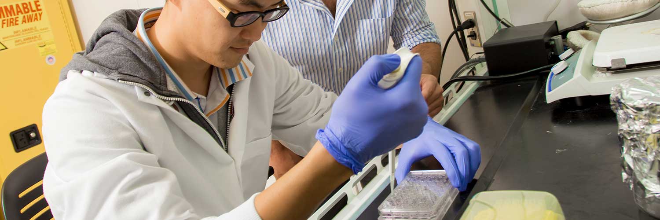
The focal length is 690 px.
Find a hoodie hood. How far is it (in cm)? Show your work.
Pixel: (129, 61)
Edges: (93, 34), (220, 142)
Span in pixels = √((220 − 93)² + (142 − 34)²) = 167 px
Real span ≈ 26.4 cm
Depth = focal length × real span ÷ span in pixels = 690 × 26.4 ÷ 167 = 109.1 cm
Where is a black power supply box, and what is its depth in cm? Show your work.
Pixel: (521, 48)
Edges: (485, 60), (558, 34)
Span in pixels = √((558 − 485)² + (60 − 34)²) = 77 px
Real span ≈ 17.0 cm
Depth = focal length × real span ÷ span in pixels = 690 × 17.0 ÷ 77 = 152.3 cm
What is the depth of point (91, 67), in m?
1.07
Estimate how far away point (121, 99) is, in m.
1.06
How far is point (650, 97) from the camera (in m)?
0.87
